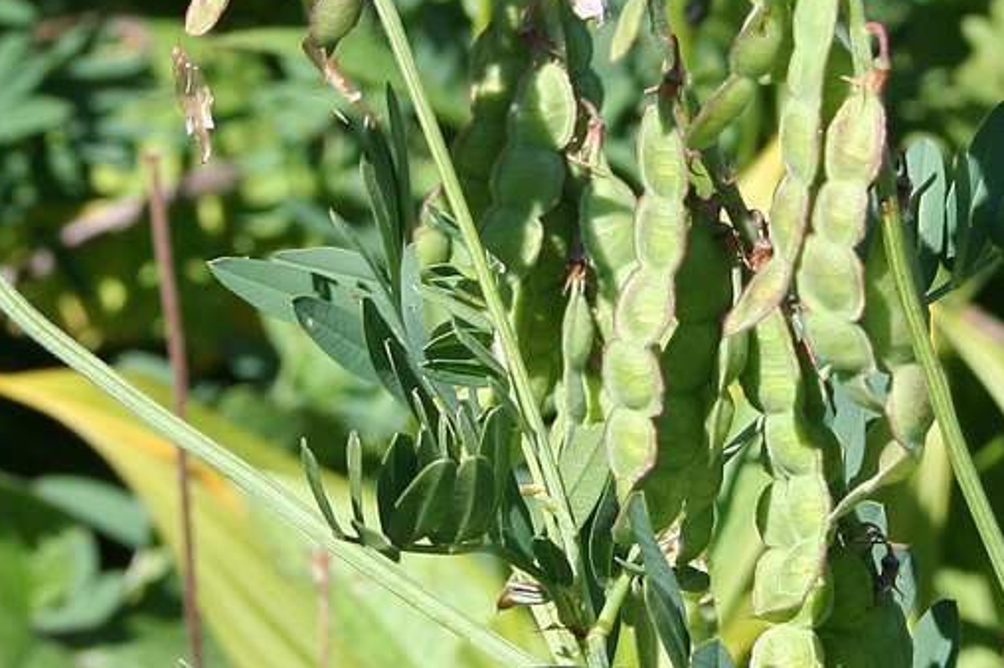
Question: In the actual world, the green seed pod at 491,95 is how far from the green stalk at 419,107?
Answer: around 3.3 cm

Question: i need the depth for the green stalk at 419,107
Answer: around 38.3 cm

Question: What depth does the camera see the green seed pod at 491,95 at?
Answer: around 41.5 cm

